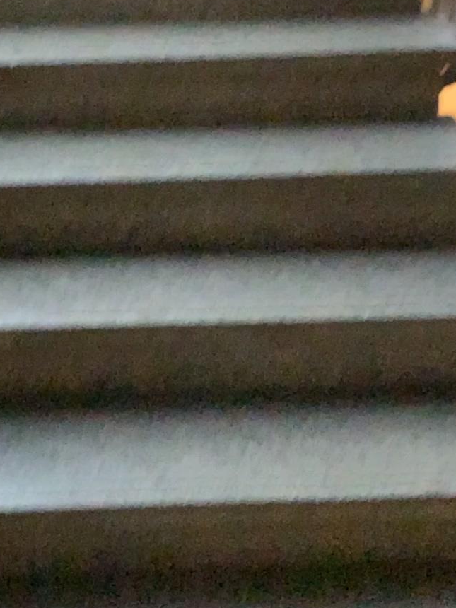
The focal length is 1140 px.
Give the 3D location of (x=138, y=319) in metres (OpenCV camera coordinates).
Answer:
(-0.16, 0.03, 2.01)

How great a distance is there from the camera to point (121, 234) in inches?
89.2

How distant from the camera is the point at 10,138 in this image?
7.84ft

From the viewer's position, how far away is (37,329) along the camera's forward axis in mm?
1988

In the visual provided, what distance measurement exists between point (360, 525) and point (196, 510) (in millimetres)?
270

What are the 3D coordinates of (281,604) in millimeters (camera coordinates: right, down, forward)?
(81, 468, 1820)

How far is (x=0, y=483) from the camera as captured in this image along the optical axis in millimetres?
1818

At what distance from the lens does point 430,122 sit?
8.13 feet

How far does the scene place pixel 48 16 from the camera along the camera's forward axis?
104 inches

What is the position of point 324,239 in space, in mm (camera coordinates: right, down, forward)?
(190, -130, 2294)

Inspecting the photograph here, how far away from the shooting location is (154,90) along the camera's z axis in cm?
247

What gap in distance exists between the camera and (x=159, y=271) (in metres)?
2.17

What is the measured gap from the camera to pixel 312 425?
78.8 inches
